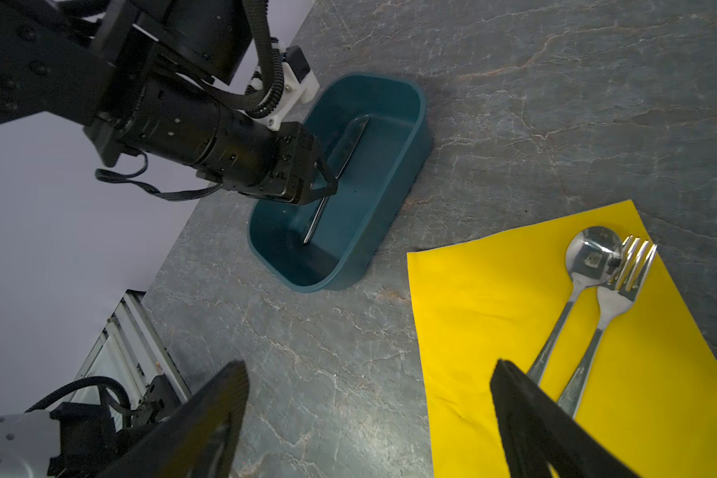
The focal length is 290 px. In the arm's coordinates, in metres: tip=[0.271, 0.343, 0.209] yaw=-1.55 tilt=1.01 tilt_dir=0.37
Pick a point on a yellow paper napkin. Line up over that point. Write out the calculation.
Yellow paper napkin: pixel (490, 289)
Spot straight below the gripper: (471, 366)
Offset right in the image: about 0.025 m
Offset up in the image: about 0.060 m
Image right, in the arm's axes = (cos(yaw), sin(yaw)) = (cos(-1.55), sin(-1.55)) = (0.021, -1.000)
Image up, in the arm's axes = (-sin(yaw), cos(yaw)) = (1.000, 0.021)
Move = offset right * image right + offset up * image up = 0.025 * (0.021, -1.000) + 0.060 * (1.000, 0.021) = (0.061, -0.024) m
New position = tip + move = (0.271, 0.343) + (0.061, -0.024) = (0.332, 0.319) m
Length of the move = sqrt(0.061^2 + (-0.024)^2) = 0.066 m
Lined up to begin with (within 0.02 m)? 0.066 >= 0.02, so no
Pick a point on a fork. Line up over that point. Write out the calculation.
Fork: pixel (618, 292)
Spot straight below the gripper: (471, 366)
Offset right in the image: about 0.115 m
Offset up in the image: about 0.049 m
Image right, in the arm's axes = (cos(yaw), sin(yaw)) = (cos(-1.55), sin(-1.55)) = (0.021, -1.000)
Image up, in the arm's axes = (-sin(yaw), cos(yaw)) = (1.000, 0.021)
Move = offset right * image right + offset up * image up = 0.115 * (0.021, -1.000) + 0.049 * (1.000, 0.021) = (0.051, -0.114) m
New position = tip + move = (0.271, 0.343) + (0.051, -0.114) = (0.322, 0.229) m
Length of the move = sqrt(0.051^2 + (-0.114)^2) = 0.125 m
Lined up to begin with (within 0.02 m)? 0.125 >= 0.02, so no
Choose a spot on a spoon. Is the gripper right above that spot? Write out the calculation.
Spoon: pixel (595, 248)
Spot straight below the gripper: (471, 366)
Offset right in the image: about 0.108 m
Offset up in the image: about 0.079 m
Image right, in the arm's axes = (cos(yaw), sin(yaw)) = (cos(-1.55), sin(-1.55)) = (0.021, -1.000)
Image up, in the arm's axes = (-sin(yaw), cos(yaw)) = (1.000, 0.021)
Move = offset right * image right + offset up * image up = 0.108 * (0.021, -1.000) + 0.079 * (1.000, 0.021) = (0.081, -0.106) m
New position = tip + move = (0.271, 0.343) + (0.081, -0.106) = (0.352, 0.237) m
Length of the move = sqrt(0.081^2 + (-0.106)^2) = 0.133 m
Lined up (within 0.02 m)? 0.133 >= 0.02, so no
